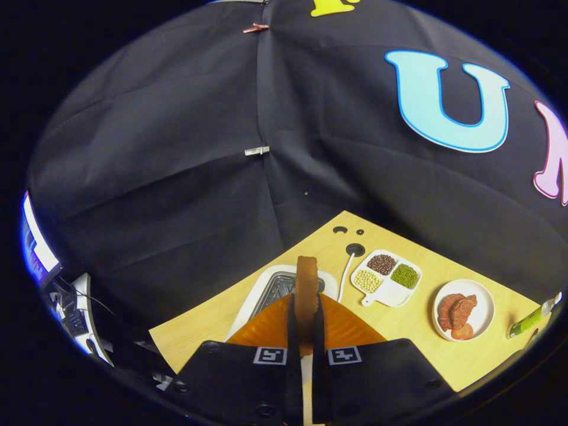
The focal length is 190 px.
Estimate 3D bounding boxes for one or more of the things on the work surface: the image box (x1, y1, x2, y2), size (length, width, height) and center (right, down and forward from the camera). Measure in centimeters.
- white divided plate: [350, 250, 422, 307]; [14.3, 13.1, 1.7]; [22.4, 19.3, 37.0] cm

